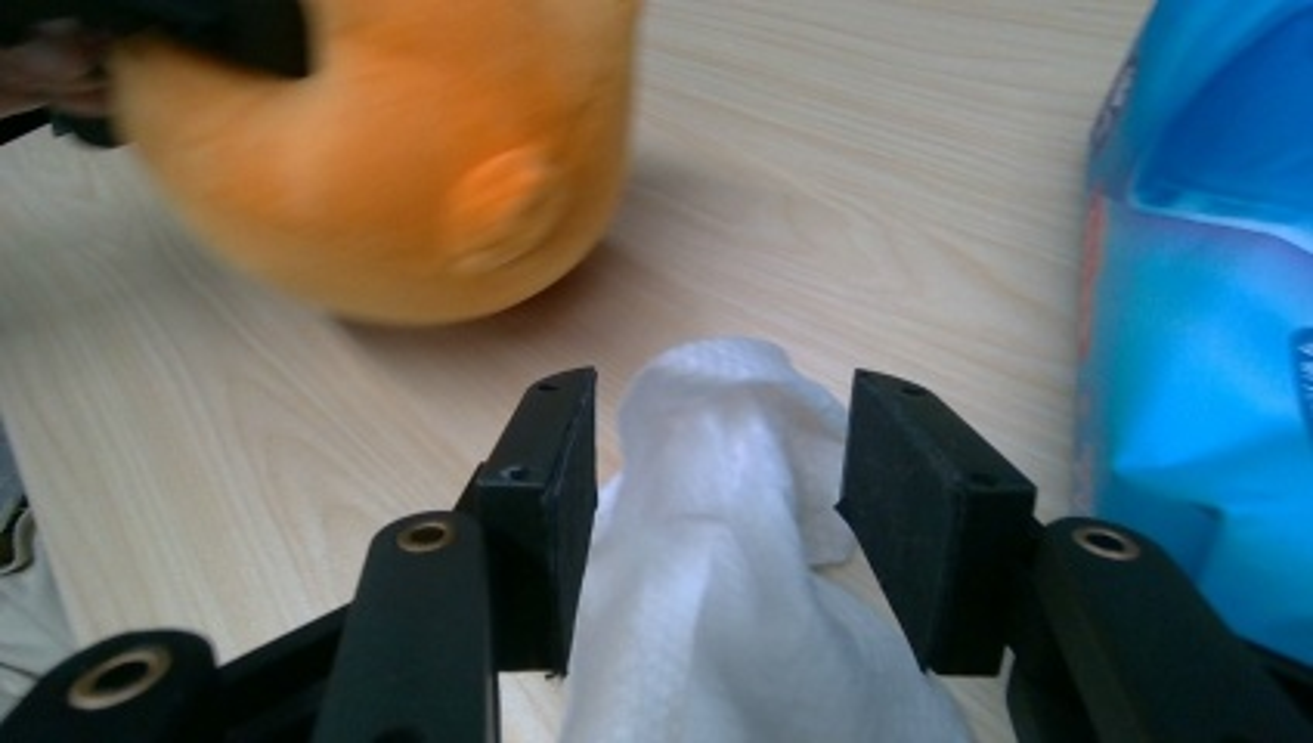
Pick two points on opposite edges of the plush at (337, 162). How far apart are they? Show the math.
Actual size ≈ 12.3 cm
Edge pixels: (147, 162), (623, 162)
Size in the image = 623 - 147 = 476 px
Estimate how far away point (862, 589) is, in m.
0.150
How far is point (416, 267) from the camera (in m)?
0.174
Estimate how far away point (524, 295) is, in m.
0.195
